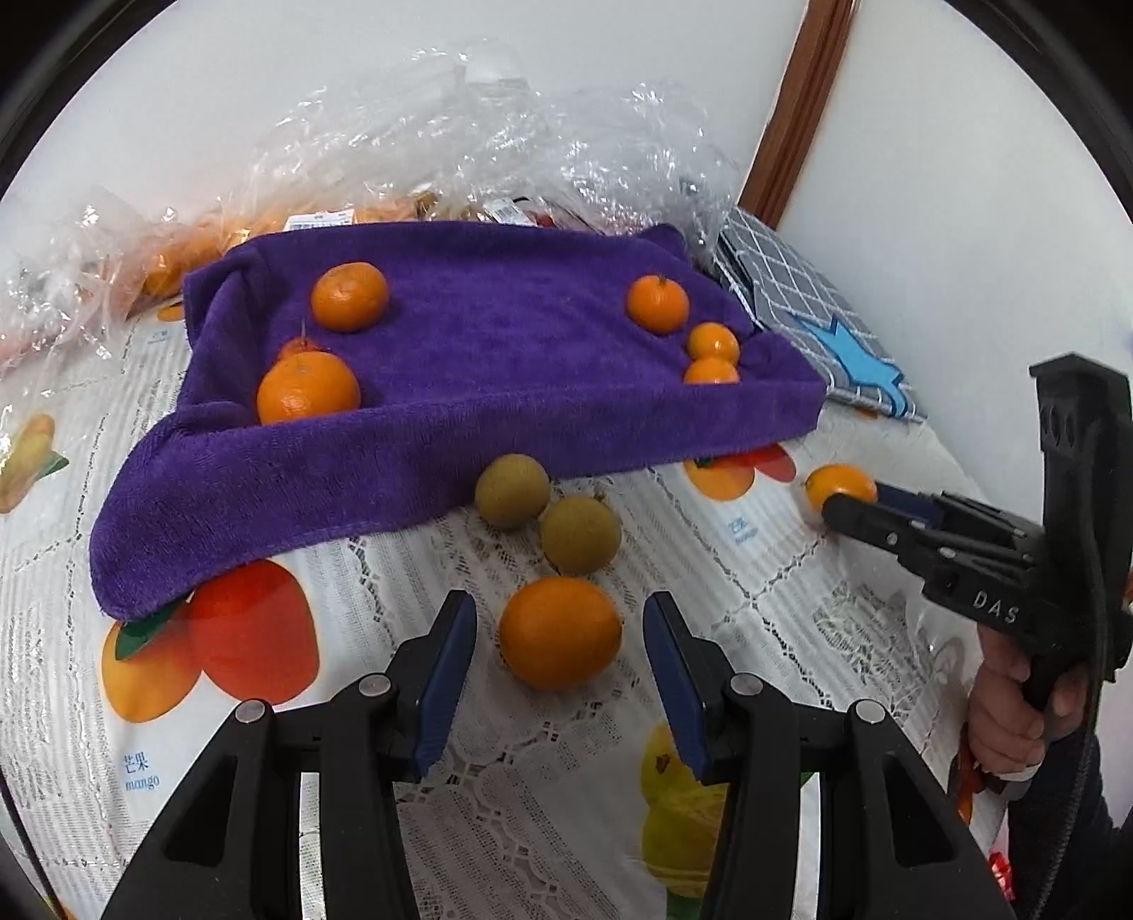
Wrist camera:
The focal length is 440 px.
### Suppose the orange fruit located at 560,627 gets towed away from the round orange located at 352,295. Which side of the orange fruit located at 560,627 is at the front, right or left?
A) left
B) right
B

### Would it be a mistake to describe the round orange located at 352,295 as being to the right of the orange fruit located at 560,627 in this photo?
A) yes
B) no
A

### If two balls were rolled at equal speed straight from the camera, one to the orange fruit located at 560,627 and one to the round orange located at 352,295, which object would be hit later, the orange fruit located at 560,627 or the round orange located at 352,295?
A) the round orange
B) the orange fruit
A

